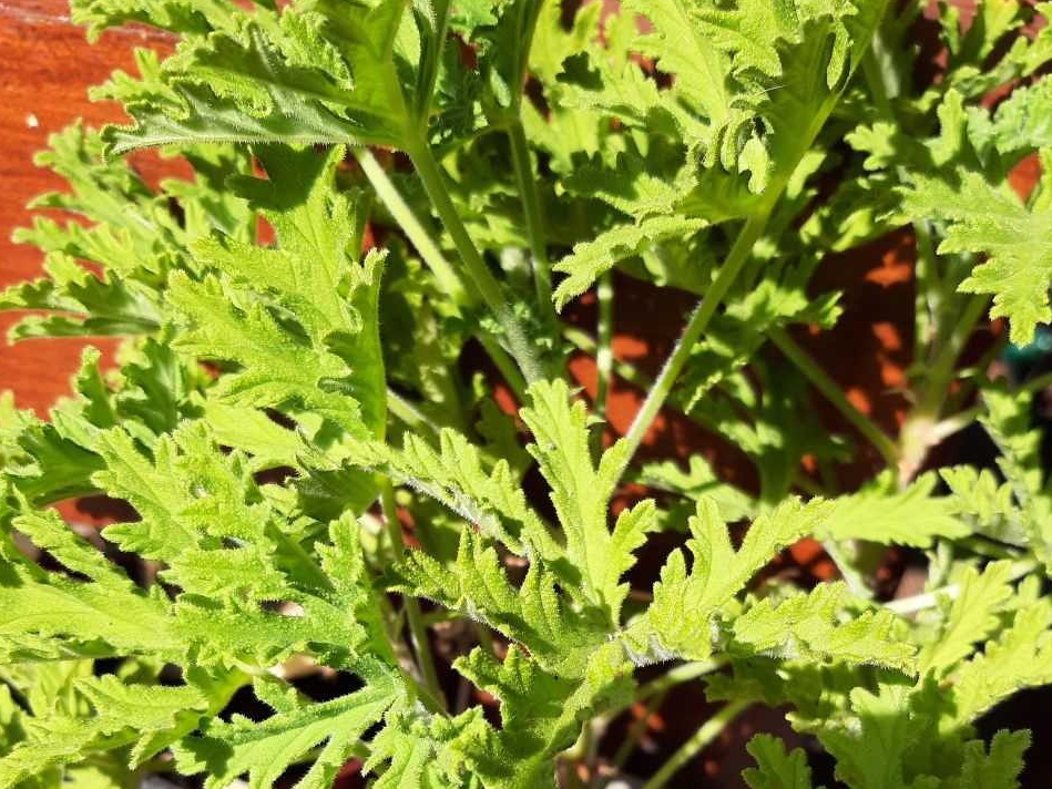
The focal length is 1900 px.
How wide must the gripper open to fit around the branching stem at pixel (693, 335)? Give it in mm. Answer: Roughly 3 millimeters.
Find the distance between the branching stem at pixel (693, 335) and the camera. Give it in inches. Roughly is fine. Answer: Roughly 16 inches.
